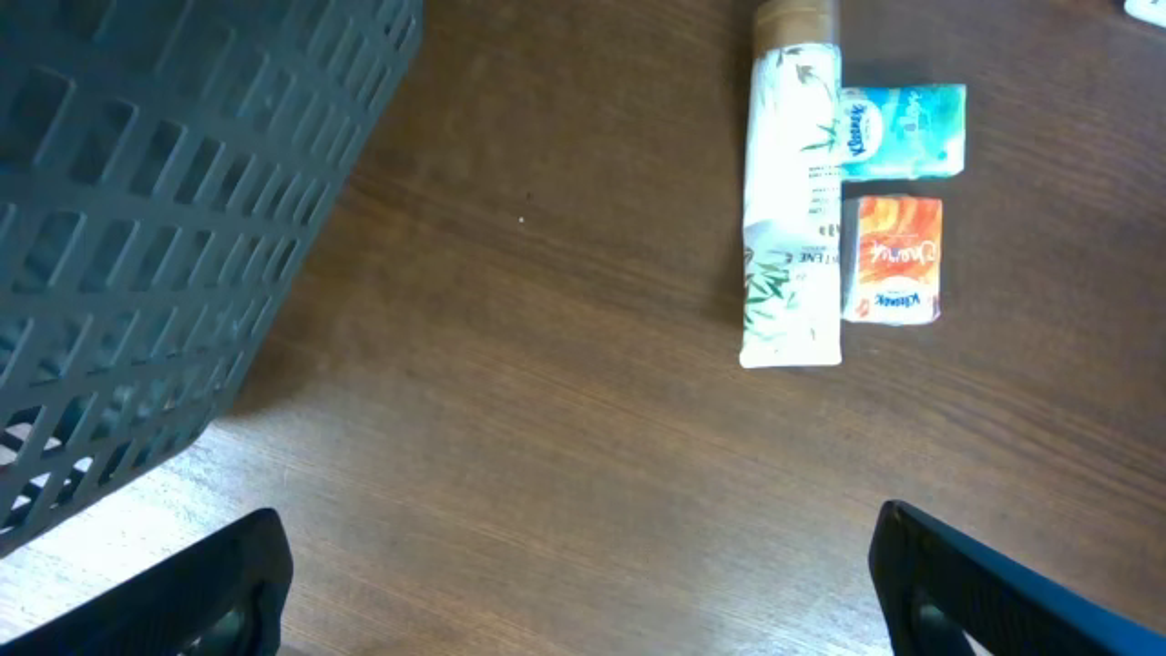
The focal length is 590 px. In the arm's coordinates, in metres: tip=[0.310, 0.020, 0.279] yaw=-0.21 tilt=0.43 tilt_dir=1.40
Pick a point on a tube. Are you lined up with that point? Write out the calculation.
Tube: at (795, 155)
Spot straight below the gripper: (589, 370)
Error right in the image ≈ 0.114 m
Error up in the image ≈ 0.127 m
Image right, in the arm's axes = (cos(yaw), sin(yaw)) = (cos(-0.21), sin(-0.21)) = (0.978, -0.208)
Image up, in the arm's axes = (-sin(yaw), cos(yaw)) = (0.208, 0.978)
Move = error right × image right + error up × image up = 0.114 × (0.978, -0.208) + 0.127 × (0.208, 0.978) = (0.138, 0.100) m
Target = tip + move = (0.310, 0.020) + (0.138, 0.100) = (0.448, 0.120) m
Distance to move = √(0.138² + 0.100²) = 0.170 m
Lined up (within 0.02 m)? 0.170 ≥ 0.02, so no
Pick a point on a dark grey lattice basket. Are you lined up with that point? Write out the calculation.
Dark grey lattice basket: at (192, 108)
Spot straight below the gripper: (589, 370)
Error right in the image ≈ -0.136 m
Error up in the image ≈ 0.105 m
Image right, in the arm's axes = (cos(yaw), sin(yaw)) = (cos(-0.21), sin(-0.21)) = (0.978, -0.208)
Image up, in the arm's axes = (-sin(yaw), cos(yaw)) = (0.208, 0.978)
Move = error right × image right + error up × image up = -0.136 × (0.978, -0.208) + 0.105 × (0.208, 0.978) = (-0.111, 0.131) m
Target = tip + move = (0.310, 0.020) + (-0.111, 0.131) = (0.199, 0.151) m
Distance to move = √((-0.111)² + 0.131²) = 0.172 m
Lined up (within 0.02 m)? 0.172 ≥ 0.02, so no
